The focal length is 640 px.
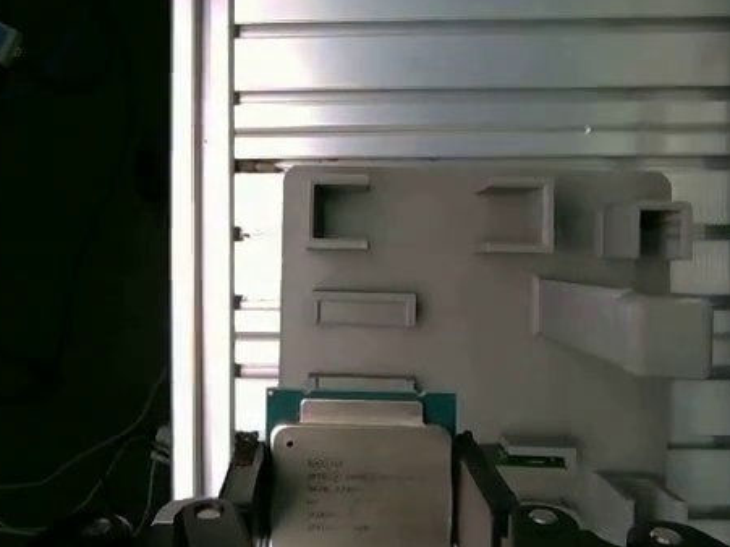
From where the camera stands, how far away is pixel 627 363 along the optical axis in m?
0.235

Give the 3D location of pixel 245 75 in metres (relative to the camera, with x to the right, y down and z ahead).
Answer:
(-0.070, -0.117, 0.367)

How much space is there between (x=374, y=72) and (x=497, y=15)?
3.06 inches

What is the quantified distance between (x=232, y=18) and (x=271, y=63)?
0.037m

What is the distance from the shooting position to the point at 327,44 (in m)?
0.368

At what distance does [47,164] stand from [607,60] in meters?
1.086

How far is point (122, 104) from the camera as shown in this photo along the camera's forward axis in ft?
3.813

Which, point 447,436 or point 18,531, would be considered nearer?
point 447,436

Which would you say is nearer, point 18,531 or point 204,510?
point 204,510

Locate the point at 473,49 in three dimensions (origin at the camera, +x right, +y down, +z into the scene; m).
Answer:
(0.062, -0.130, 0.370)

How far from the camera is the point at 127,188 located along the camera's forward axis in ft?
3.844

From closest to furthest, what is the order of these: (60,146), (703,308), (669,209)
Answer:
(703,308)
(669,209)
(60,146)

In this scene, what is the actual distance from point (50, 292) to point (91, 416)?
0.820ft

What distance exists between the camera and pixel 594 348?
0.281 meters

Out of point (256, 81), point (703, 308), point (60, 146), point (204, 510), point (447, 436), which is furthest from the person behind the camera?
point (60, 146)

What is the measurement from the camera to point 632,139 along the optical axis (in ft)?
1.230

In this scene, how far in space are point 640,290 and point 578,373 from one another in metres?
0.058

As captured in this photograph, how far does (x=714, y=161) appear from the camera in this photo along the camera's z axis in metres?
0.377

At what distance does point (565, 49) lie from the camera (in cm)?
37.1

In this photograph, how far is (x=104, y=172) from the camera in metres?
1.168

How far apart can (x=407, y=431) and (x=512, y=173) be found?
0.253 meters

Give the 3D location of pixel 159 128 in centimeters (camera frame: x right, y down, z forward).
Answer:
(-38.7, -27.3, 116.8)

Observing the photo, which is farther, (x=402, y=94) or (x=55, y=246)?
(x=55, y=246)
